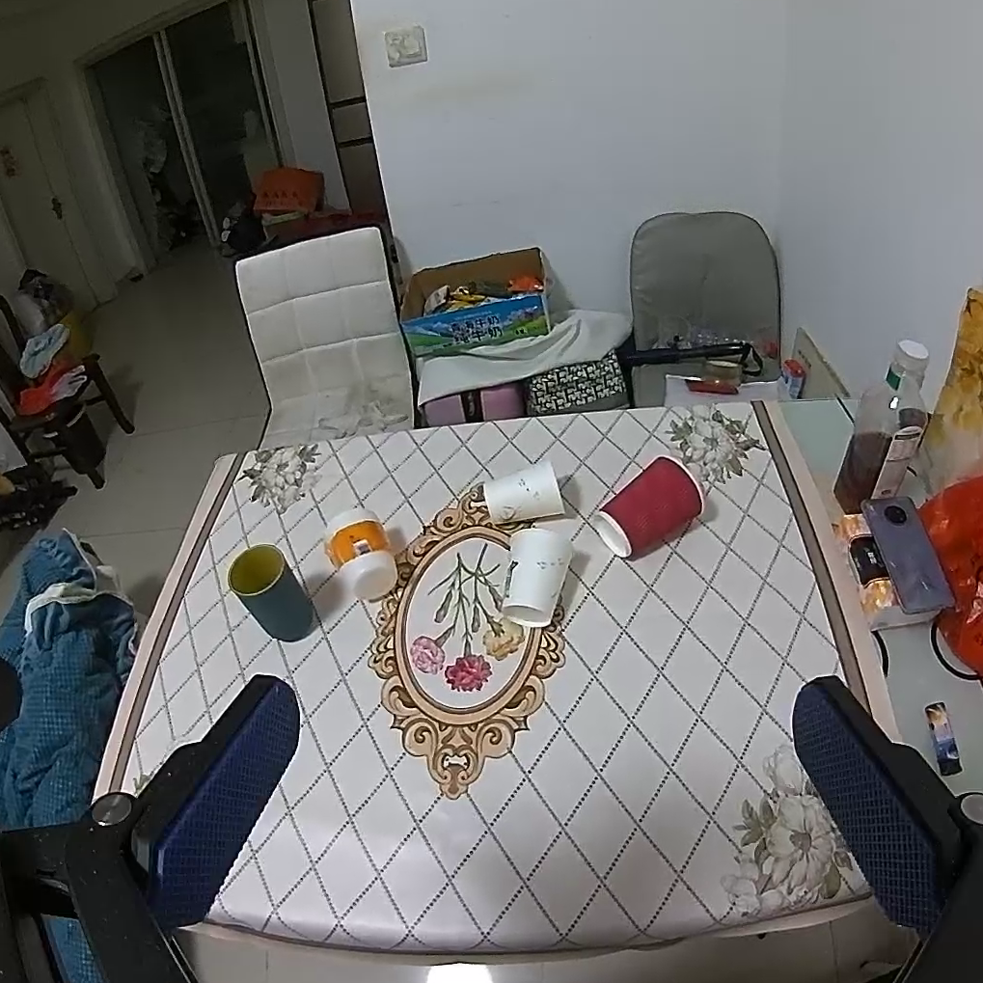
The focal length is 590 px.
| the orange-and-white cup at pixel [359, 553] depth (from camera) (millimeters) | 673 |
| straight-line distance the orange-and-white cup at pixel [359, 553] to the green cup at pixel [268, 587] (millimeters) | 121 |
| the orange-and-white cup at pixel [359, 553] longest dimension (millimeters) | 114 |
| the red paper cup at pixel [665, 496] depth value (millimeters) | 693 |
